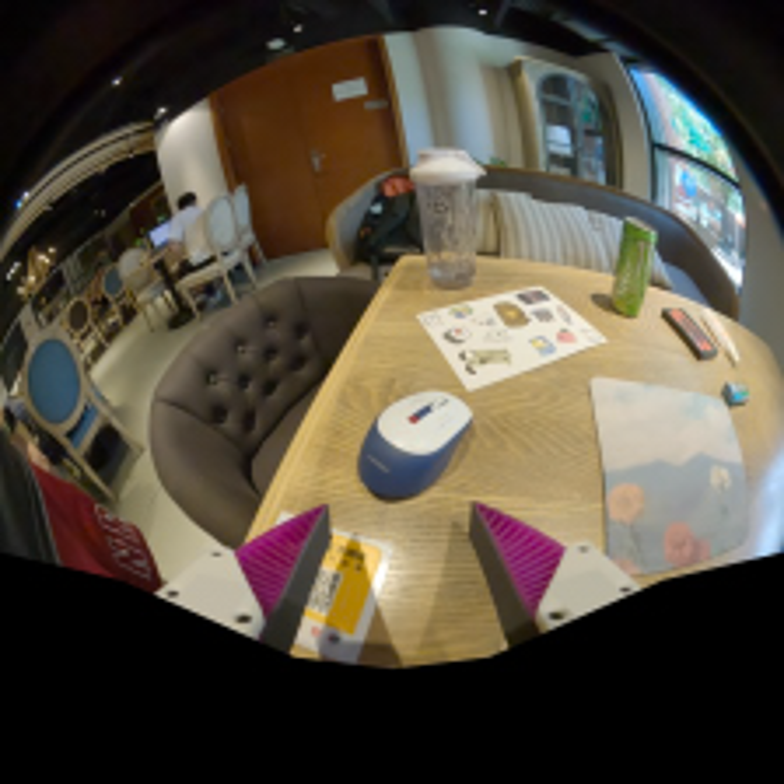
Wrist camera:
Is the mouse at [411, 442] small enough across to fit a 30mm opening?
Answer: no
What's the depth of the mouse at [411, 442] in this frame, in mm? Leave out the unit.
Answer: 232
